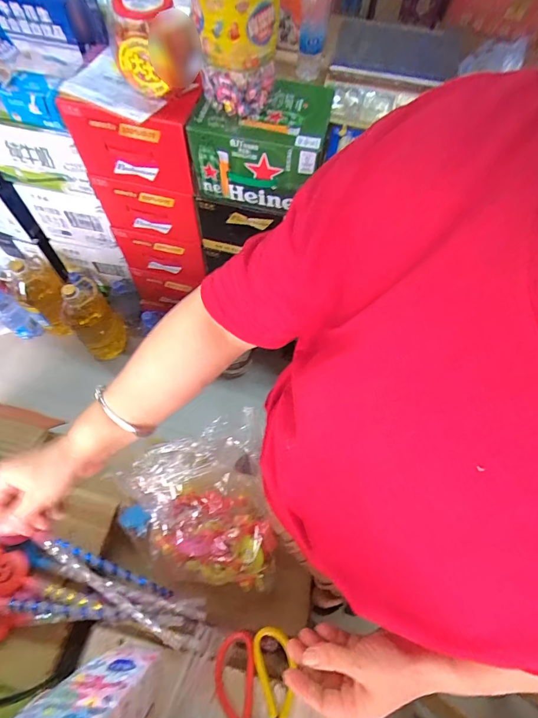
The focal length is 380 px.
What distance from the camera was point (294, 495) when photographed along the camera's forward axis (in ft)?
1.270

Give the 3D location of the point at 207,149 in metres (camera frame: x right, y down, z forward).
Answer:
(-0.125, -0.424, 0.773)

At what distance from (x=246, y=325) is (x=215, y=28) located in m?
0.596

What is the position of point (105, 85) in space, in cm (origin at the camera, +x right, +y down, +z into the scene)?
(-34.2, -57.3, 80.0)

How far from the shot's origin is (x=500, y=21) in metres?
1.606

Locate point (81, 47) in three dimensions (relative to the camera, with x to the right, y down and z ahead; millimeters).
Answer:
(-447, -742, 909)

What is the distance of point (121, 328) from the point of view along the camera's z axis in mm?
1461

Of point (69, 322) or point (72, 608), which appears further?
point (69, 322)

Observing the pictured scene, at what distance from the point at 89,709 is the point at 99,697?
0.025 metres

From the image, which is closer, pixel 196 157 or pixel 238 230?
pixel 196 157

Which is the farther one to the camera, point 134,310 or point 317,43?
point 134,310

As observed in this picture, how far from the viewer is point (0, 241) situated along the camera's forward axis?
1.411m

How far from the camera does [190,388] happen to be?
0.405m

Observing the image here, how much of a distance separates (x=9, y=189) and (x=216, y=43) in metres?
0.880

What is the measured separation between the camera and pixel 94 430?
387 mm

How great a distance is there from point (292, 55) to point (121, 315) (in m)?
1.010

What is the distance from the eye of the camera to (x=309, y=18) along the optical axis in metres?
0.929

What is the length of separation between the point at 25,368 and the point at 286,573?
1.312m

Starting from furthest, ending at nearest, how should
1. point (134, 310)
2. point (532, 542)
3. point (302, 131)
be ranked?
point (134, 310) > point (302, 131) > point (532, 542)

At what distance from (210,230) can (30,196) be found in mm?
637

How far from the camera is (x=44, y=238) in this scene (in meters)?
1.330

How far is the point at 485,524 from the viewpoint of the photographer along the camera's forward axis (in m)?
0.212

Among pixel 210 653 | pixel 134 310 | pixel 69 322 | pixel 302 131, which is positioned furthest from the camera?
pixel 134 310
